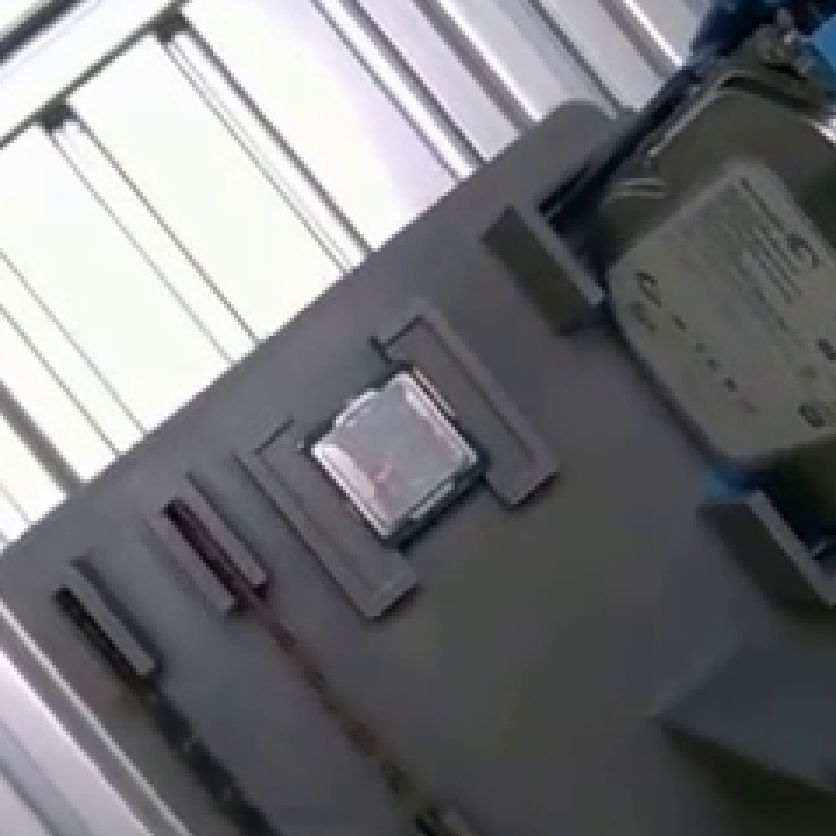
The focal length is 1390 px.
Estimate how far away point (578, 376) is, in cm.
36.7
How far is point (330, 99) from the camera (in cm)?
37.2
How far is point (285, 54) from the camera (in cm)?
37.2
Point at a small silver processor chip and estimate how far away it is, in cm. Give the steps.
Pixel: (397, 456)
Edge pixels: (355, 402), (440, 509)
Apparent size = √((440 - 355)² + (509 - 402)²) = 137 px
Real size ≈ 3.5 cm
Distance = focal length · real size / apparent size = 1390 · 3.5 / 137 = 35.5 cm
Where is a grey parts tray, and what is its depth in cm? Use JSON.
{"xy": [404, 585], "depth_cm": 35.9}
